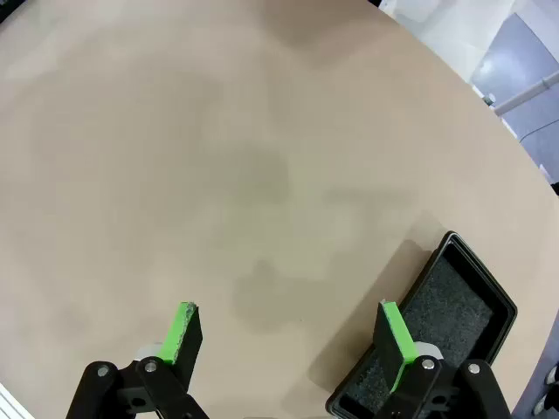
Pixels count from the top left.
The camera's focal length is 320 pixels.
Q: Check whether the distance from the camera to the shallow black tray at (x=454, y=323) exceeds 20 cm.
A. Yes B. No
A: A
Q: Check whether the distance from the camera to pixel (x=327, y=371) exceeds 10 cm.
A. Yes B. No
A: A
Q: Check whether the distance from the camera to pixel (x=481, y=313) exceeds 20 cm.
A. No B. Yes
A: B
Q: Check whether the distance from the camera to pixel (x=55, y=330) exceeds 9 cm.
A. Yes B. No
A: A
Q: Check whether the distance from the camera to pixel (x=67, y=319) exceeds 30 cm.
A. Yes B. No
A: B
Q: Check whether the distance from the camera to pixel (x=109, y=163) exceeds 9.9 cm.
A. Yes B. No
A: A
